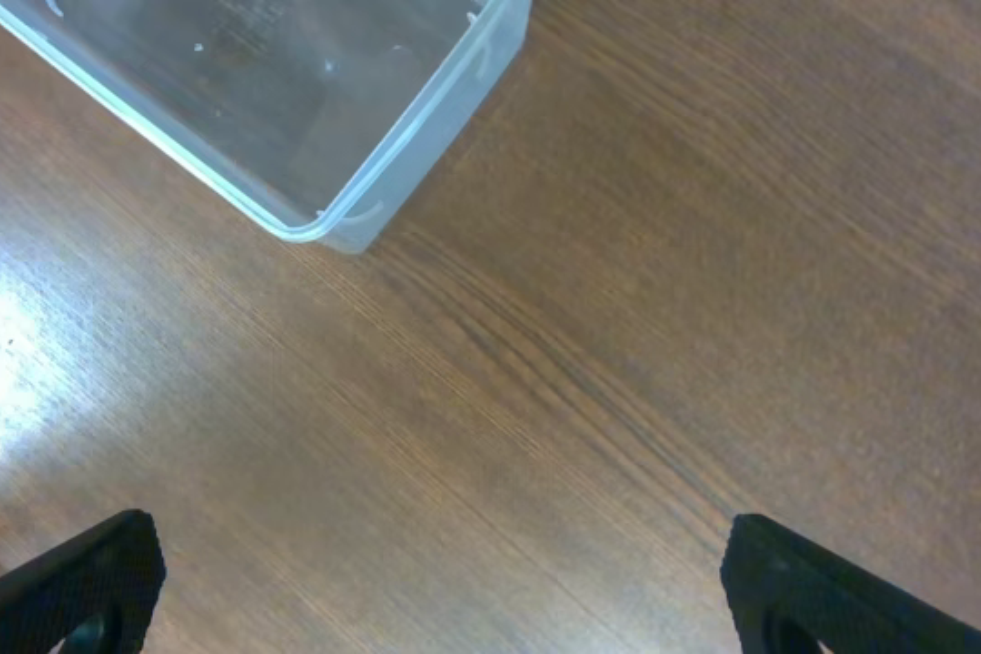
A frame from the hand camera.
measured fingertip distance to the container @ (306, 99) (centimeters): 32.0
